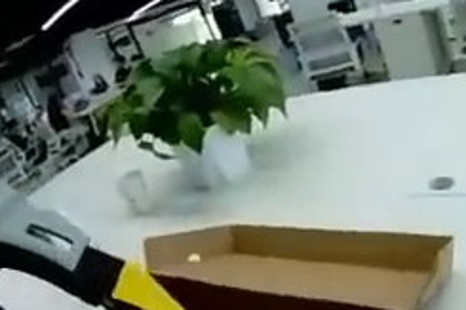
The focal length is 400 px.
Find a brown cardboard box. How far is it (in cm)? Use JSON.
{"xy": [316, 301], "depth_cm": 30.0}
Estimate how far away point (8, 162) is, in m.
4.77
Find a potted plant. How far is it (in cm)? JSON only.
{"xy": [191, 101], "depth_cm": 71.5}
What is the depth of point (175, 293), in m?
0.42
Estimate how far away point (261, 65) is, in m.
0.76
